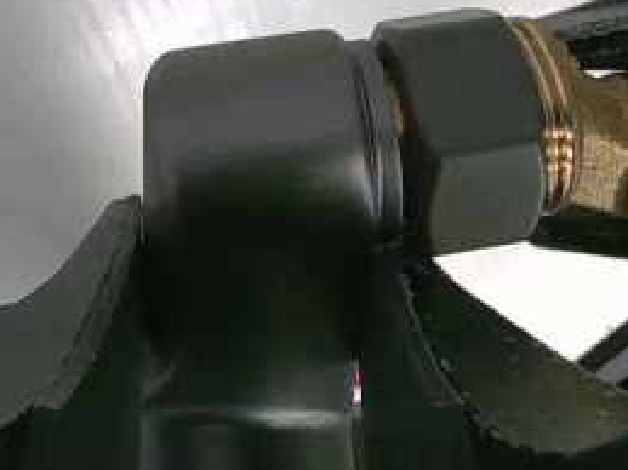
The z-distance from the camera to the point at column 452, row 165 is 11.0 cm.
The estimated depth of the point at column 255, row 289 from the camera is 11.9 cm.
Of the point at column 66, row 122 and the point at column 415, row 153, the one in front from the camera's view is the point at column 415, row 153.
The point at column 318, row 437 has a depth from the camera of 13.6 cm.
